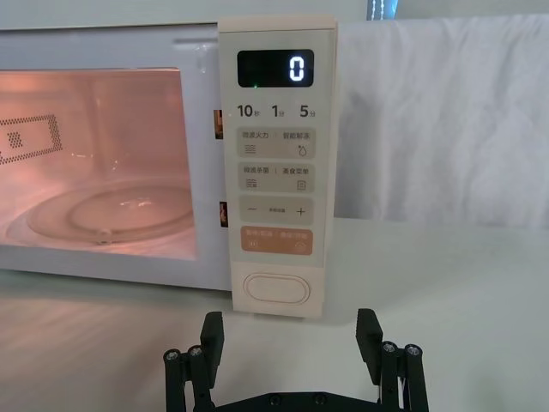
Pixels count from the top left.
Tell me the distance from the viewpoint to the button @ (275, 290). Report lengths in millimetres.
292 millimetres
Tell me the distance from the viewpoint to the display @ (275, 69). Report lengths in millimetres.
230 millimetres
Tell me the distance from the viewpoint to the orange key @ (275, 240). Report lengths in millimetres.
275 millimetres
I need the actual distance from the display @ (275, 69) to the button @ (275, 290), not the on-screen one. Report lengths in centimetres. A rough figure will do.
18 centimetres
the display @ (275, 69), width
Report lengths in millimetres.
24 millimetres
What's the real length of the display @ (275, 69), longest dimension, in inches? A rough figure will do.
2 inches
